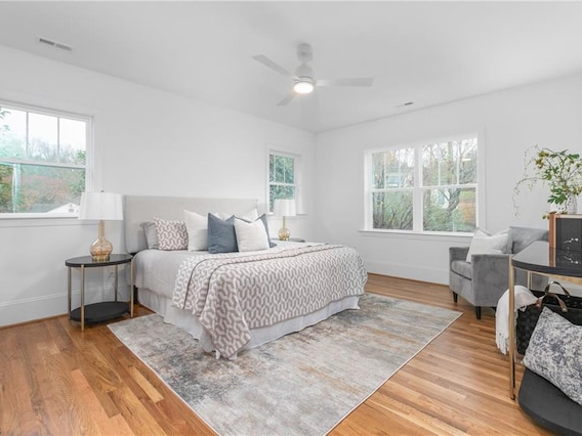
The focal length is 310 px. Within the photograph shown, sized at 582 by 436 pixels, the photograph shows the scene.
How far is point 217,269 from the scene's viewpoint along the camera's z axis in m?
2.35

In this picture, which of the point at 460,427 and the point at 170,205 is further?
the point at 170,205

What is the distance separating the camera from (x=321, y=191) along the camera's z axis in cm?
616

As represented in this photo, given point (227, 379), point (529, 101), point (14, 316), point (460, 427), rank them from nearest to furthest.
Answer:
point (460, 427) < point (227, 379) < point (14, 316) < point (529, 101)

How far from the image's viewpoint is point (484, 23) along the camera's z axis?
2.56 meters

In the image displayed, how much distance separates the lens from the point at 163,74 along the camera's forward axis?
351 centimetres

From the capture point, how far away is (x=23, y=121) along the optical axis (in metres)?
3.05

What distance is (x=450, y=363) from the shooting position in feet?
7.36

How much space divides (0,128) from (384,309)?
14.1ft

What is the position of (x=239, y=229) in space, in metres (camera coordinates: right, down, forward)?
(-0.58, 0.13, 3.46)

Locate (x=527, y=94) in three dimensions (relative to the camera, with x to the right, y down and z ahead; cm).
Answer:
(290, -152, 385)

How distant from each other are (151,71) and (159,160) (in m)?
1.06

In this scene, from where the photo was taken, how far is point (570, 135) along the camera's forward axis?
359cm

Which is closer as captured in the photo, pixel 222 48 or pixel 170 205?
pixel 222 48

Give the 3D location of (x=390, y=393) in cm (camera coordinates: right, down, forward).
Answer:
(60, 106, 188)

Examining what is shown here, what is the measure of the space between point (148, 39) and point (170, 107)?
4.46ft

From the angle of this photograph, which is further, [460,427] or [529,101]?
[529,101]

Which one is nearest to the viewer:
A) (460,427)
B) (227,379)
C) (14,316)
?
(460,427)

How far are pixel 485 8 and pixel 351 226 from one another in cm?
376

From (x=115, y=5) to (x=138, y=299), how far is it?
9.59 feet

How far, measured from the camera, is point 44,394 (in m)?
1.82

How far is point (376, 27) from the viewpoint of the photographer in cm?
262

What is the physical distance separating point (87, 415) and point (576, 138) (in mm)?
5107
